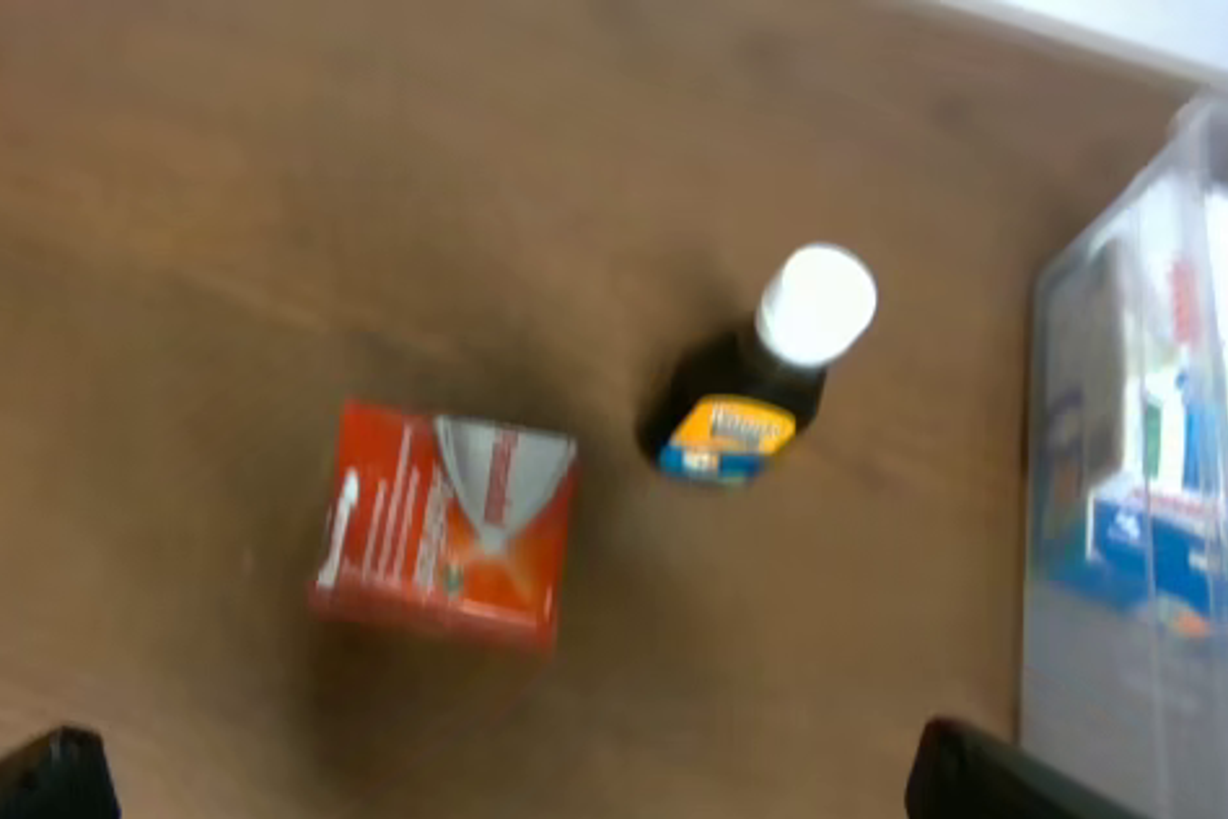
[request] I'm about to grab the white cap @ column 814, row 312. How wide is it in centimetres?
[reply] 3.5 cm.
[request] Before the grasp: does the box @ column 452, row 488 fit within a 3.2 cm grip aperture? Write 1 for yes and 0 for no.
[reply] 0
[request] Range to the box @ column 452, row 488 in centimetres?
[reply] 28.5 cm.
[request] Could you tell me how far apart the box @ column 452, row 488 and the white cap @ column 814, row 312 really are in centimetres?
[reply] 12.6 cm.
